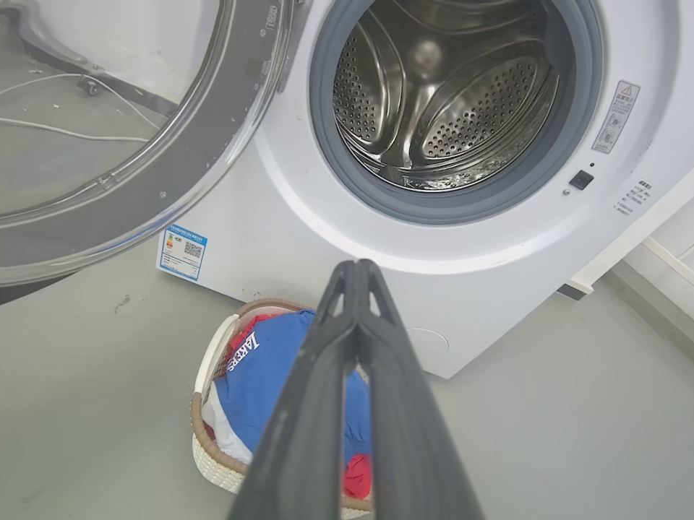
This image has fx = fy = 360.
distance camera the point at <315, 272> 23 inches, roughly.
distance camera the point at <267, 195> 20 inches, roughly.
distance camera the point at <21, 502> 15 inches, roughly.
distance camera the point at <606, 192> 17 inches, roughly.
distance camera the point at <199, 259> 24 inches, roughly.
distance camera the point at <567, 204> 19 inches, roughly.
